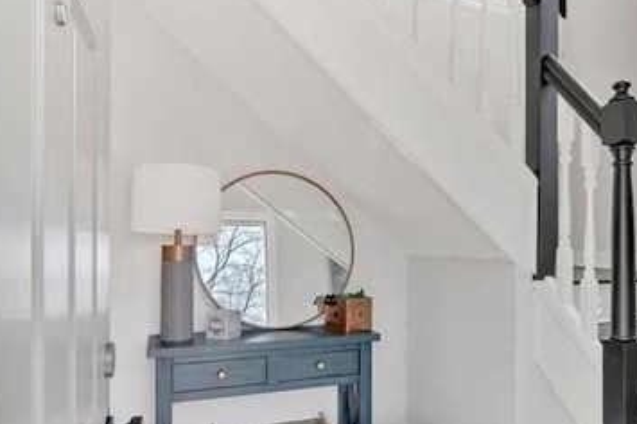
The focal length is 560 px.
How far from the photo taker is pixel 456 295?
2200 millimetres

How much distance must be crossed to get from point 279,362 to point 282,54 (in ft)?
3.74

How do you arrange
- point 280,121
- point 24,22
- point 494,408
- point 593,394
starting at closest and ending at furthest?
point 24,22, point 593,394, point 494,408, point 280,121

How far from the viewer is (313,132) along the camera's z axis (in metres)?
2.14

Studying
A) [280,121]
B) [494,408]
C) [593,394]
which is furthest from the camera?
[280,121]

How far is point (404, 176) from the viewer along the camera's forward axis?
6.30 ft

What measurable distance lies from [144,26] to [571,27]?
2.22 meters

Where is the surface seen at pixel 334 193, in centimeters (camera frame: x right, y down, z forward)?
(8, -8, 258)

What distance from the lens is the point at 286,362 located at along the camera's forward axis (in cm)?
219

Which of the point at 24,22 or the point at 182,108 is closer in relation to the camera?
the point at 24,22

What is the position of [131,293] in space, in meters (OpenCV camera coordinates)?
(-0.73, 0.33, 2.32)

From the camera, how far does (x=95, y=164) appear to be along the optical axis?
3.34 feet

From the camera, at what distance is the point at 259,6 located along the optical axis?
5.56ft

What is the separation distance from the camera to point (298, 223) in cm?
252

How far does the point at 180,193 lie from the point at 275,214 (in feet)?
1.77

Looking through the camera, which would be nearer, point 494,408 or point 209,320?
point 494,408

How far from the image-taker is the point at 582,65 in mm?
2986

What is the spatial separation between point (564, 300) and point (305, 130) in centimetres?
113

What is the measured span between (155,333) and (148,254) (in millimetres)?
322

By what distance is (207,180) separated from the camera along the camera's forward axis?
2.10m

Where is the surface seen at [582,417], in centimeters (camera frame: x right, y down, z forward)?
(82, 64, 162)

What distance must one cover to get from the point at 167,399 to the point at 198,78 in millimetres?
1288

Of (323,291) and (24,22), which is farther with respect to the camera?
(323,291)
